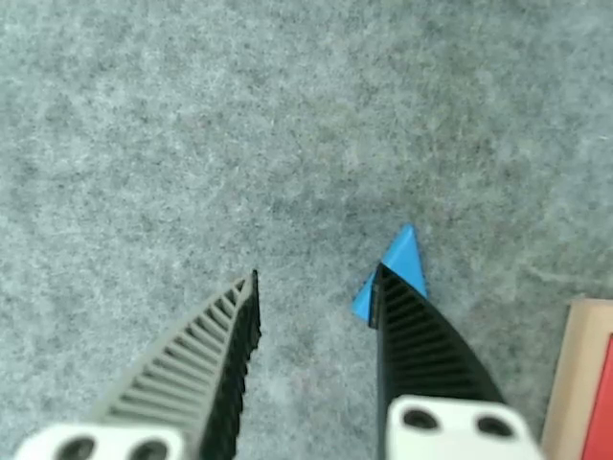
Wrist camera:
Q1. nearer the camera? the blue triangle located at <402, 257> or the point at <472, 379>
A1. The point at <472, 379>

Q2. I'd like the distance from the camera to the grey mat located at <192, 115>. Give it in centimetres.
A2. Approx. 13.5 cm

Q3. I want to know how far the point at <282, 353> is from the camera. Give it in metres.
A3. Approx. 0.147 m

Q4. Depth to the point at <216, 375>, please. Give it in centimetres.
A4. Approx. 9.0 cm

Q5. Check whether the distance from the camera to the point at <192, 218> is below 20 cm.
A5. Yes

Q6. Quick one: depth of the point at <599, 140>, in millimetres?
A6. Approx. 145 mm

